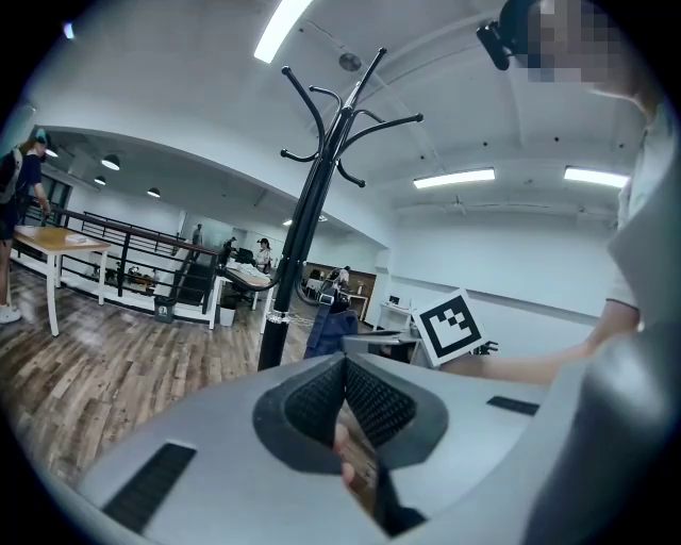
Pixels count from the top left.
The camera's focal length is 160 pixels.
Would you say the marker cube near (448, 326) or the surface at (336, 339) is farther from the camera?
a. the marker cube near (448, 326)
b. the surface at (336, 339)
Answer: b. the surface at (336, 339)
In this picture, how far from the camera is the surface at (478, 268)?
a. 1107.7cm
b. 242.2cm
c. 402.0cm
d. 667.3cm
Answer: b. 242.2cm
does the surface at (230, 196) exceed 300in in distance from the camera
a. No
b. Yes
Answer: a. No
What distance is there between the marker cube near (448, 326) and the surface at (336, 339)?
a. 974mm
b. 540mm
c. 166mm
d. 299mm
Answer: c. 166mm
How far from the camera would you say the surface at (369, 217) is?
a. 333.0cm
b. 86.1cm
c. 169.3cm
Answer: a. 333.0cm
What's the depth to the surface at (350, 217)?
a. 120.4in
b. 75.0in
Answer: a. 120.4in
